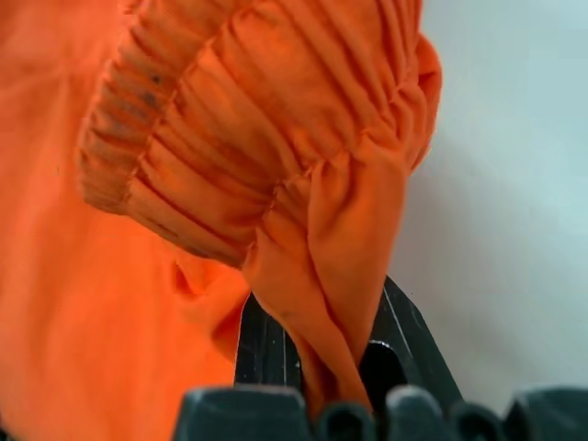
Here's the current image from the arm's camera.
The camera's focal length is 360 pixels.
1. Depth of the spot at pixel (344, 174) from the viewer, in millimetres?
62
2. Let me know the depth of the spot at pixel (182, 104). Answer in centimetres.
6.4
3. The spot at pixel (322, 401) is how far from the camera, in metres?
0.061
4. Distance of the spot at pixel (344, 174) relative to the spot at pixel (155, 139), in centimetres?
3.4
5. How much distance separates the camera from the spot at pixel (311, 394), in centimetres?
6.1
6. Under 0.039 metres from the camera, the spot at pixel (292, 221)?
no
